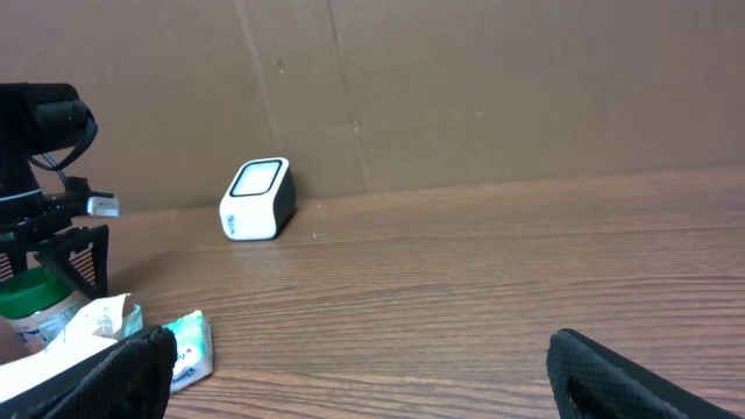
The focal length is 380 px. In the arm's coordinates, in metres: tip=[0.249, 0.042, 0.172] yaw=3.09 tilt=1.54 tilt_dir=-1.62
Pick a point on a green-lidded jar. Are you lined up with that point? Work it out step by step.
Green-lidded jar: pixel (42, 303)
Going straight down, the gripper lands: below the picture
Offset right in the picture ≈ -0.353 m
Offset up in the picture ≈ 0.221 m
Picture right, in the arm's axes = (cos(yaw), sin(yaw)) = (cos(3.09), sin(3.09)) = (-0.999, 0.052)
Picture up, in the arm's axes = (-sin(yaw), cos(yaw)) = (-0.052, -0.999)
Move = offset right × picture right + offset up × picture up = -0.353 × (-0.999, 0.052) + 0.221 × (-0.052, -0.999) = (0.341, -0.239) m
Target = tip + move = (0.249, 0.042) + (0.341, -0.239) = (0.590, -0.197) m
Distance to move = √(0.341² + (-0.239)²) = 0.416 m
Lined up (within 0.02 m)? 0.416 ≥ 0.02, so no
